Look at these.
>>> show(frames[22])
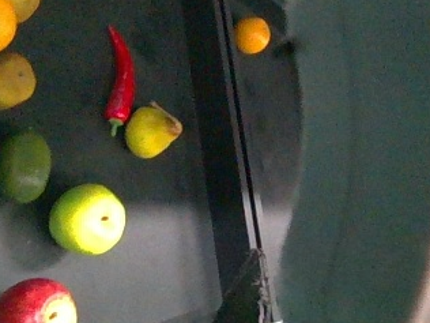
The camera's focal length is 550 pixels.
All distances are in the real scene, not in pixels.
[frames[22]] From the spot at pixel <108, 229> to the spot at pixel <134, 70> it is 29.7 cm.
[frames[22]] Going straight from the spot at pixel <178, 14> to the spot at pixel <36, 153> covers 50.2 cm.
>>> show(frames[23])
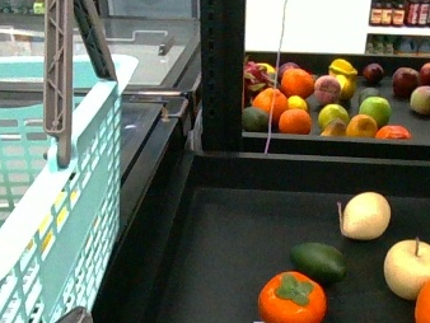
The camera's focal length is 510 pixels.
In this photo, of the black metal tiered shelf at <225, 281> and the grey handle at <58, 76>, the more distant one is the black metal tiered shelf.
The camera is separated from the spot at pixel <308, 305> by 60.7 cm.
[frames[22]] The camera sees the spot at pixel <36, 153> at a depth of 54.9 cm.
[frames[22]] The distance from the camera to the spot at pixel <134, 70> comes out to 80.1 cm.
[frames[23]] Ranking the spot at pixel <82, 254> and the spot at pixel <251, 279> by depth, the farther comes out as the spot at pixel <251, 279>.
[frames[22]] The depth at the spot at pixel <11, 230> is 55.4 cm.
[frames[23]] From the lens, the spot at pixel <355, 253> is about 78.7 cm away.
